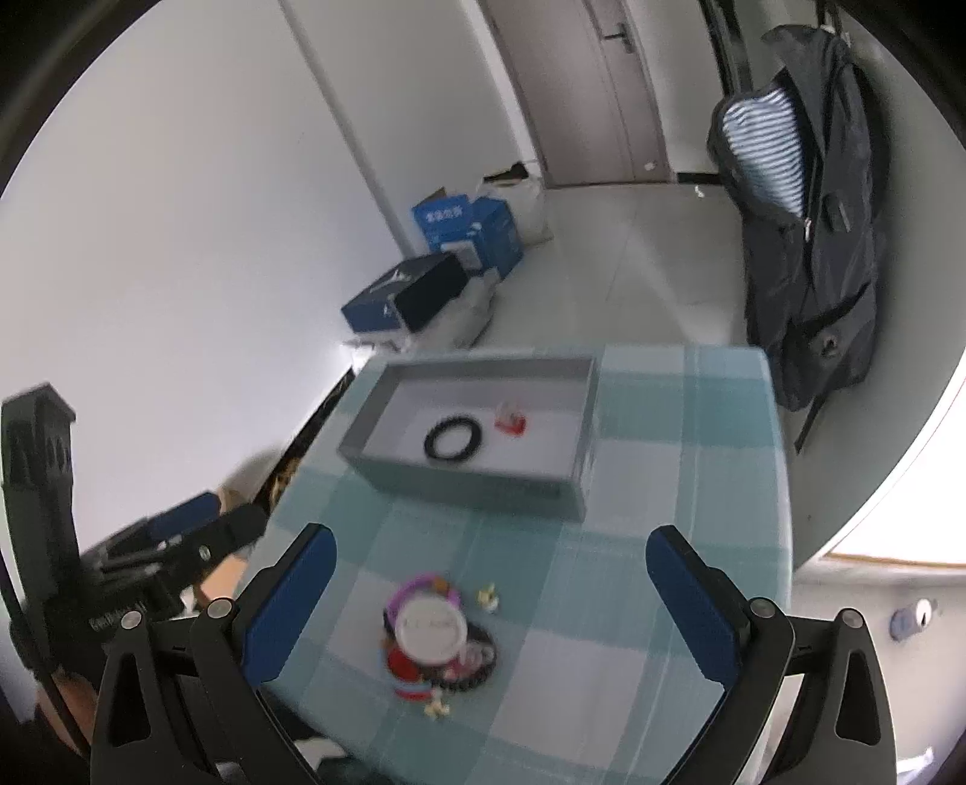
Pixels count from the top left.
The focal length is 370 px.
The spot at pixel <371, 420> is 4.6 cm above the work surface.
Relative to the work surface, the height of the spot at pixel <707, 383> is 0.0 cm.
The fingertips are 11.8 cm off the work surface.
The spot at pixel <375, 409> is 4.8 cm above the work surface.
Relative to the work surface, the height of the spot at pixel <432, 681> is 2.1 cm.
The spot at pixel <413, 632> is 3.2 cm above the work surface.
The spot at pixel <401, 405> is 2.5 cm above the work surface.
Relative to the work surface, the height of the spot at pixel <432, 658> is 3.0 cm.
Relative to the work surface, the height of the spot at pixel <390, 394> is 4.3 cm.
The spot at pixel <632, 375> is 0.0 cm above the work surface.
